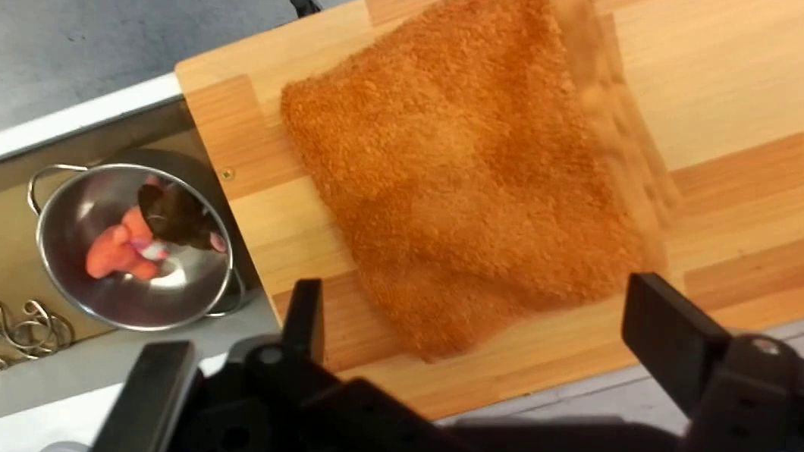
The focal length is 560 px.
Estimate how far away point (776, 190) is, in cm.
30.2
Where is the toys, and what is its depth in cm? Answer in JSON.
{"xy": [120, 250], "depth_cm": 38.0}
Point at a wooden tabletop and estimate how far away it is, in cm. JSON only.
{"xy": [742, 98], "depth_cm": 29.0}
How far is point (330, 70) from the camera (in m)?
0.283
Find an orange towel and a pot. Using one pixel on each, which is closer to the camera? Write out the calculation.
Orange towel: pixel (477, 175), depth: about 28.4 cm
Pot: pixel (135, 297), depth: about 39.0 cm
Compare the depths: 28.4 < 39.0
Answer: orange towel
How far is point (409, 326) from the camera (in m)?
0.310
